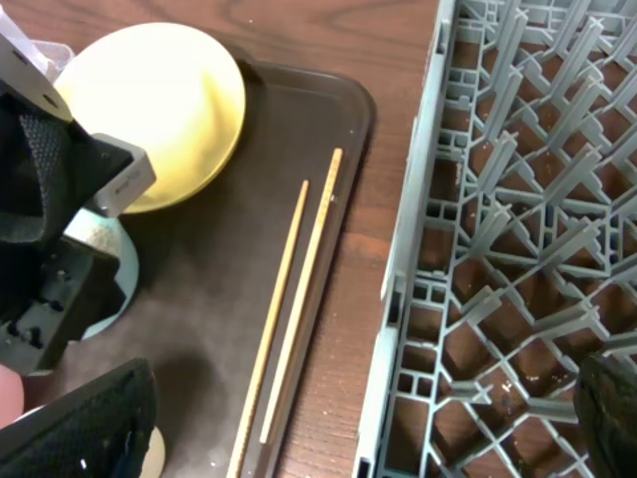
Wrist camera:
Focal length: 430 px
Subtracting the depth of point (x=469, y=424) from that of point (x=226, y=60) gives 110 millimetres.
